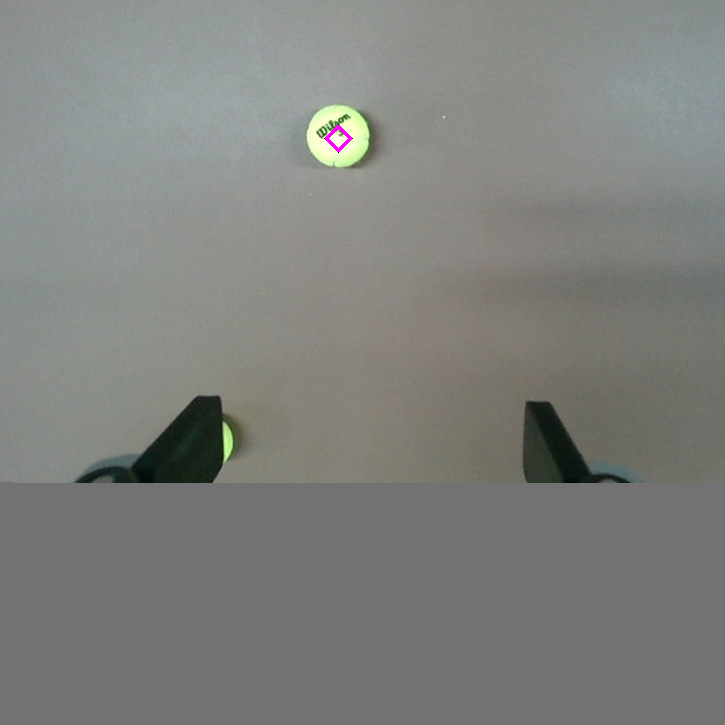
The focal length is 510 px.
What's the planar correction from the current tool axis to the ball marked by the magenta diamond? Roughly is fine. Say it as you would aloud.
sixty-four millimetres to the left / one hundred thirty-three millimetres up
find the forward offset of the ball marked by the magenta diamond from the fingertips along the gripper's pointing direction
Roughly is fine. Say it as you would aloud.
four hundred one millimetres
